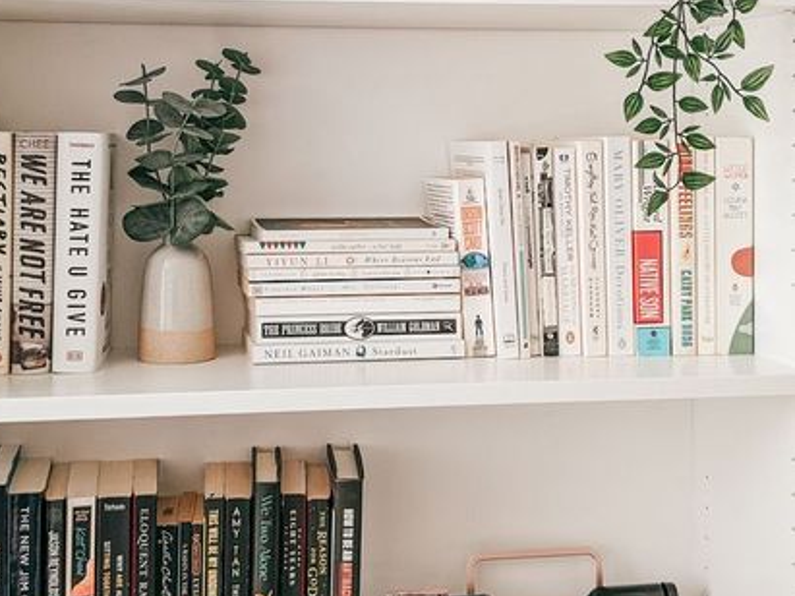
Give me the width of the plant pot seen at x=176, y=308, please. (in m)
0.07 m
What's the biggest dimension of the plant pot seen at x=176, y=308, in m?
0.11 m
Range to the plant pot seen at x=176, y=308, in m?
1.84 m
